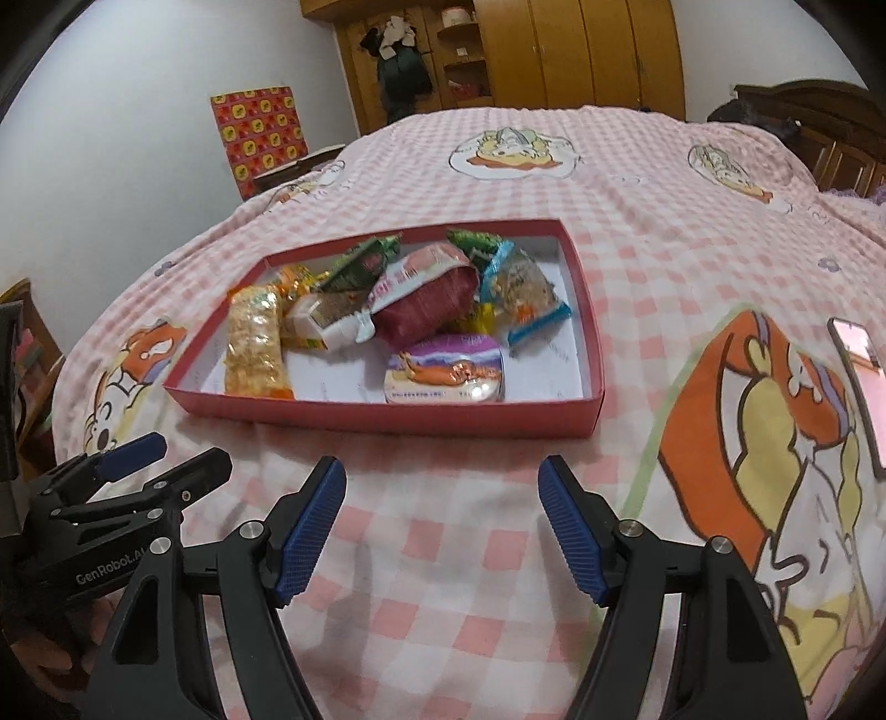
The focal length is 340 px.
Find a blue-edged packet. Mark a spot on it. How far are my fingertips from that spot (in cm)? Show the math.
Where the fingertips would meet: at (446, 466), depth ≈ 12.9 cm
Blue-edged packet: at (515, 286), depth ≈ 17.7 cm
Ahead = object depth - fingertip depth = 17.7 - 12.9 = 4.8 cm
Right of the fingertips ≈ 3.7 cm
Down from the fingertips ≈ -8.3 cm
Total distance = √(ahead² + right² + down²) = √(4.8² + 3.7² + (-8.3)²) = 10.3 cm
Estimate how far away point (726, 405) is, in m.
0.13
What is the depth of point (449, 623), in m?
0.10
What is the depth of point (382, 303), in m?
0.17
